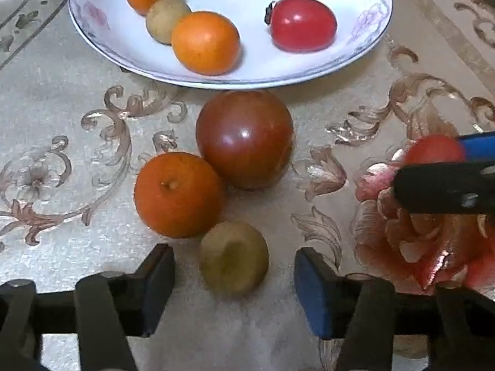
In actual dimensions, is the large dark tomato at [244, 131] or the small brown fruit at [233, 258] shorter in length?
=> the small brown fruit
Imagine someone sliding the large dark tomato at [244, 131] over to the small red tomato at [432, 151]. Right or left, in the image?
=> right
hey, in this photo is the small red tomato at [432, 151] on the left or right side of the small brown fruit at [233, 258]?
=> right
